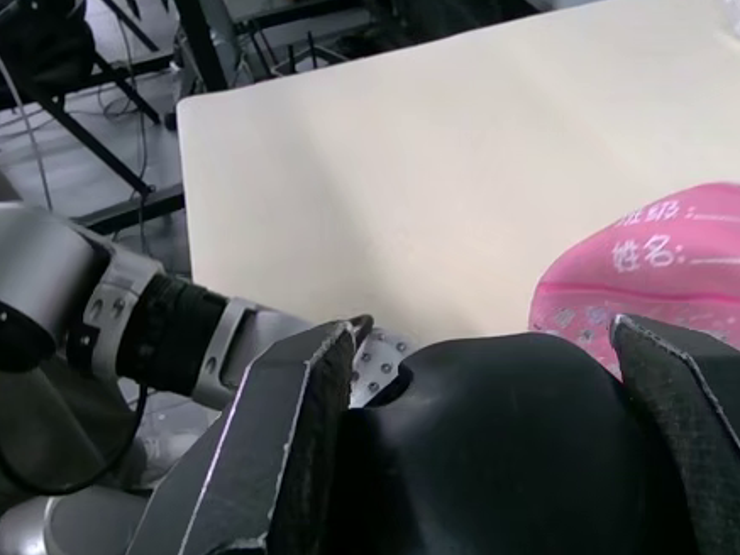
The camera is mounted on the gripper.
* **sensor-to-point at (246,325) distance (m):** 0.347
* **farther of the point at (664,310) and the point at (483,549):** point at (664,310)
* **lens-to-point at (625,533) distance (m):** 0.068
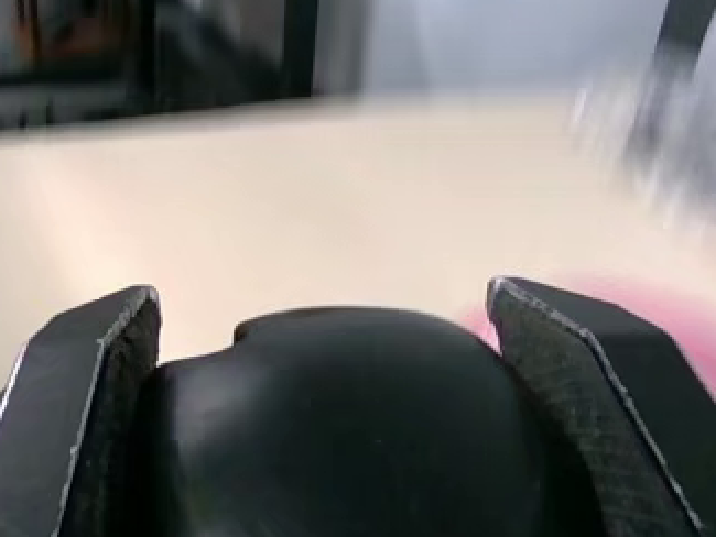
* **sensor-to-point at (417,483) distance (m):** 0.072
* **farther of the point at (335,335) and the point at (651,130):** point at (651,130)
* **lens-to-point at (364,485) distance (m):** 0.071
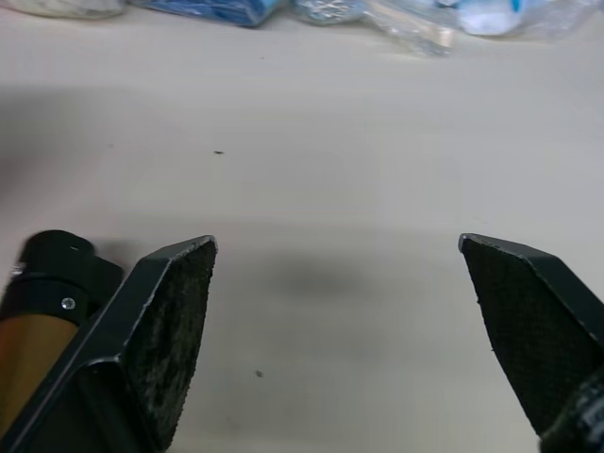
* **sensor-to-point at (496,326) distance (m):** 0.084
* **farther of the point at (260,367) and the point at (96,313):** point at (260,367)
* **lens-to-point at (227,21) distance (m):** 0.398
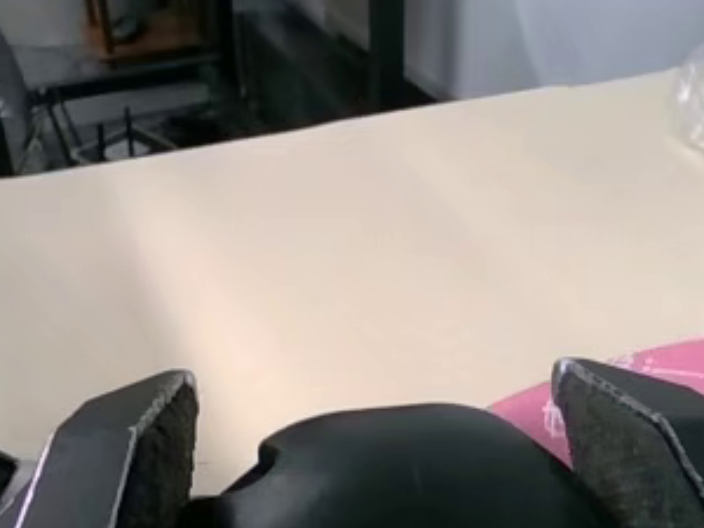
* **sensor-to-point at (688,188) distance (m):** 0.778
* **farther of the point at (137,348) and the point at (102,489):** point at (137,348)
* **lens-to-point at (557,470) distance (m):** 0.084
